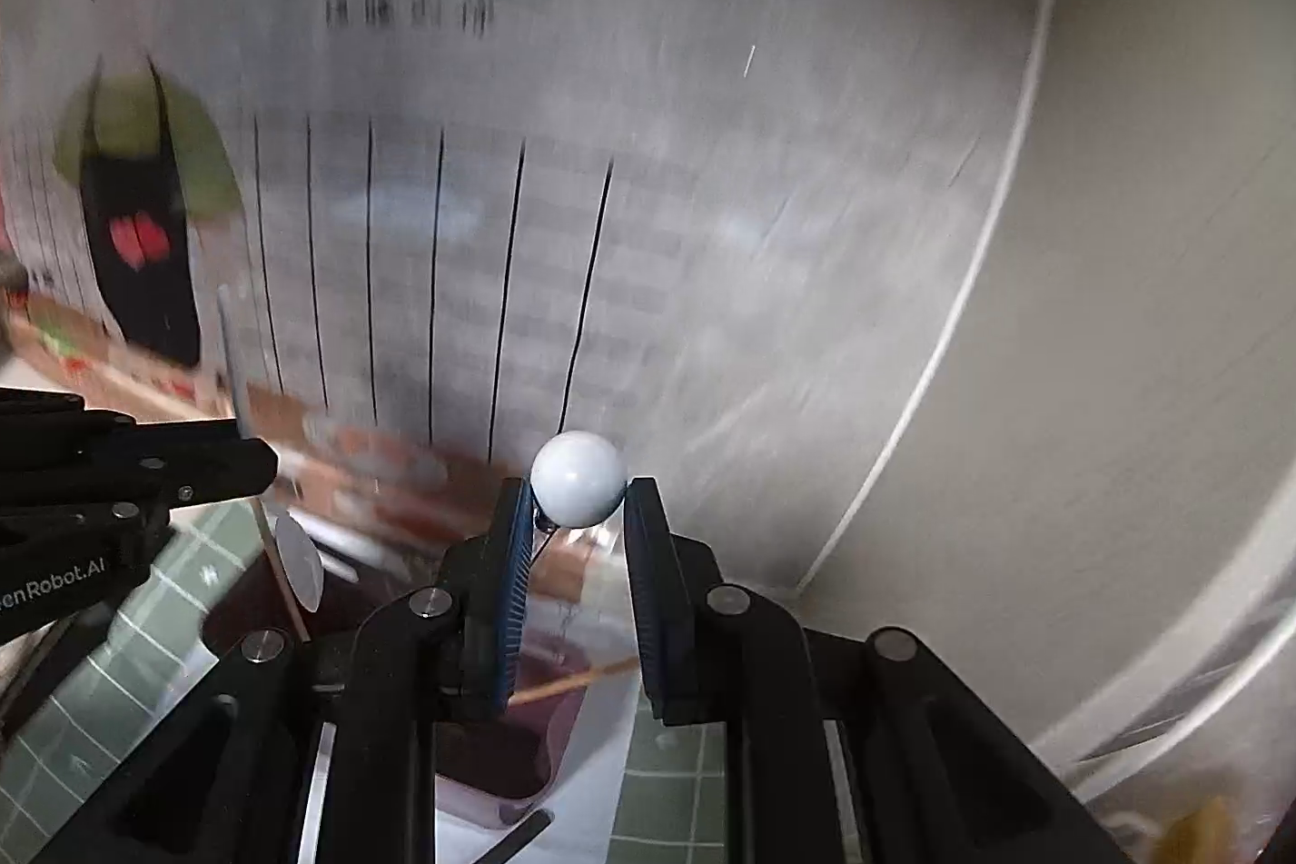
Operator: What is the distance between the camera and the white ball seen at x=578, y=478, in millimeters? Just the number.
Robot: 116
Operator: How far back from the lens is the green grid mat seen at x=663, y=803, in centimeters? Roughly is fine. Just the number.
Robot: 25
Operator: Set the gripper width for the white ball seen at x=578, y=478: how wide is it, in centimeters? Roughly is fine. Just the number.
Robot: 2
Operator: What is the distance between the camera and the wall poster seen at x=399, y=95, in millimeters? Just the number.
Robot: 242
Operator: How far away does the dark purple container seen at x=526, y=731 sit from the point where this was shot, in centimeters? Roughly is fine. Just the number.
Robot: 22
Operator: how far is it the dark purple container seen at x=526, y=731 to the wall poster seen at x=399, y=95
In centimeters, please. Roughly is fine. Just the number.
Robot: 31
